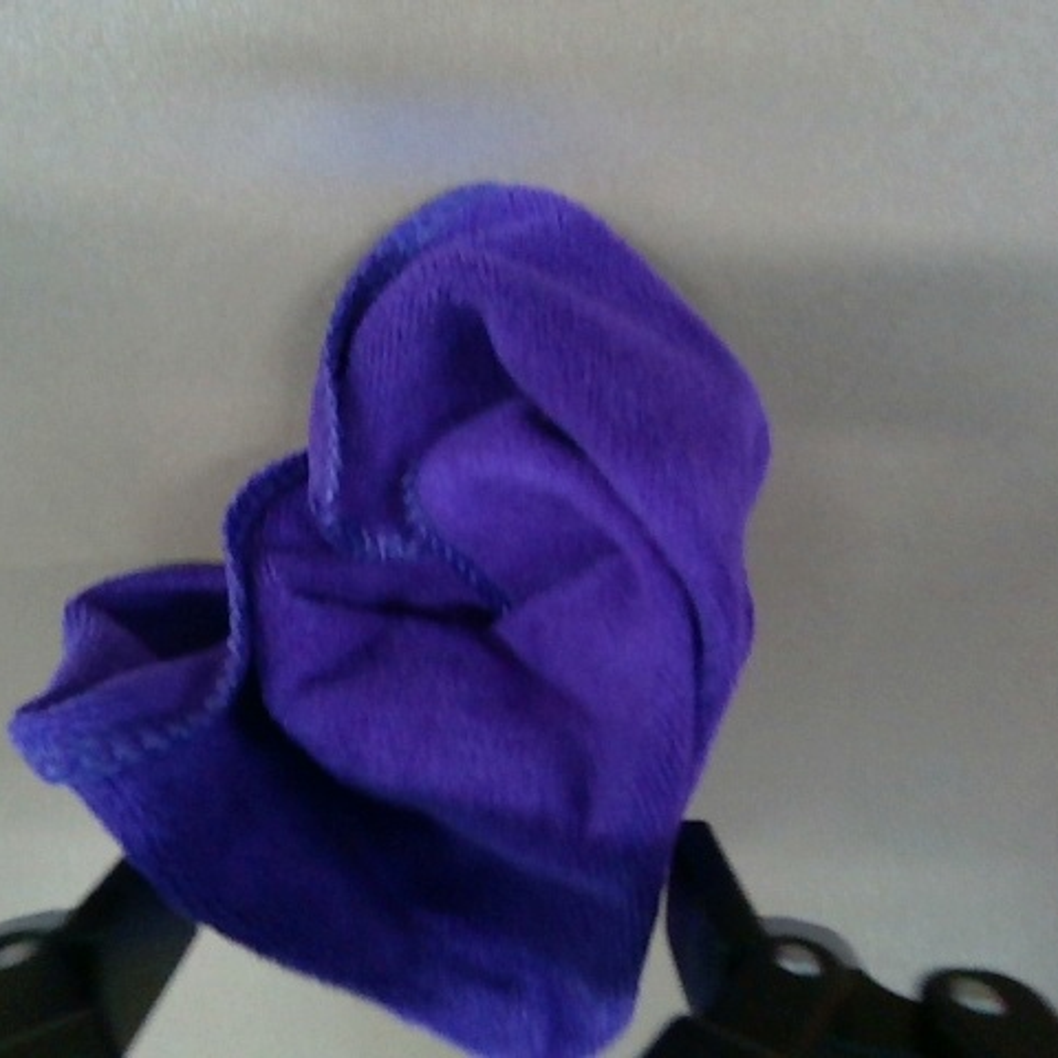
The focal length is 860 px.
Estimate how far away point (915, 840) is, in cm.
20.2
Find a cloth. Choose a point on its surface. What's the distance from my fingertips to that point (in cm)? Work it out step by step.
Where the fingertips would meet: pixel (440, 843), depth ≈ 16.4 cm
Cloth: pixel (450, 686), depth ≈ 13.0 cm
Ahead = object depth - fingertip depth = 13.0 - 16.4 = -3.4 cm
Right of the fingertips ≈ 0.4 cm
Down from the fingertips ≈ -3.6 cm
Distance = √(ahead² + right² + down²) = √((-3.4)² + 0.4² + (-3.6)²) = 5.0 cm
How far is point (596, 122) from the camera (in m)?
0.14
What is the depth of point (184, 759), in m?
0.13
